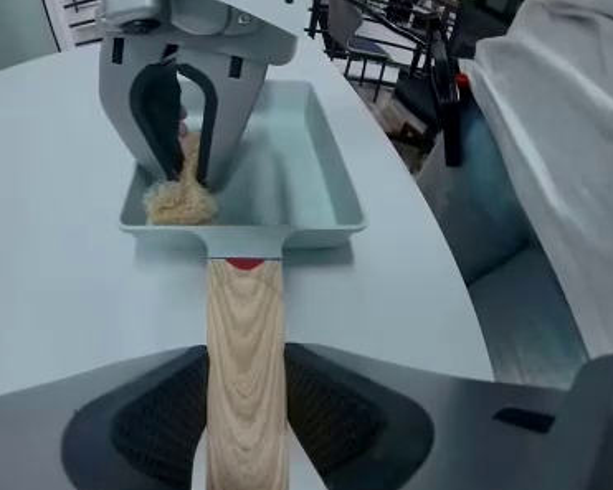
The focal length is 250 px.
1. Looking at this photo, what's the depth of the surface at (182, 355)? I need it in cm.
~9.2 centimetres
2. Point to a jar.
Not in view
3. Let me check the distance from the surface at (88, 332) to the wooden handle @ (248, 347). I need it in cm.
~10.1 centimetres
